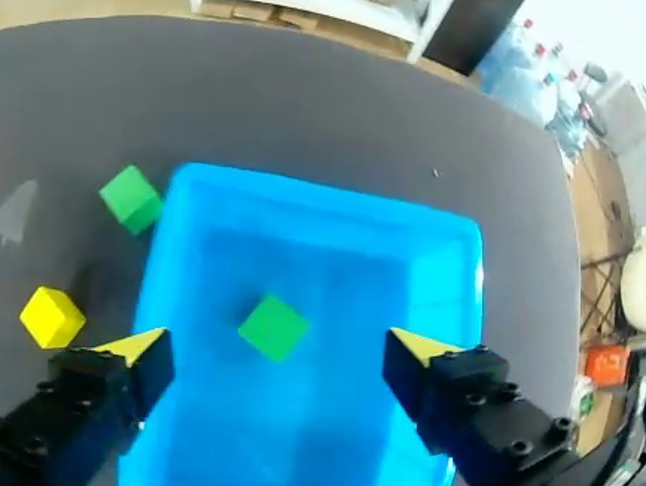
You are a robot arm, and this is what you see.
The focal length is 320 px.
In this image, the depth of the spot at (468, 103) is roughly 29.4 cm.
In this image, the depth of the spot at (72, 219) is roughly 18.2 cm.
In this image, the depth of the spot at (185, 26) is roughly 24.8 cm.
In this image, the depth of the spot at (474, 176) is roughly 26.6 cm.
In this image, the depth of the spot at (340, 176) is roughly 23.6 cm.
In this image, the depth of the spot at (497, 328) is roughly 23.3 cm.
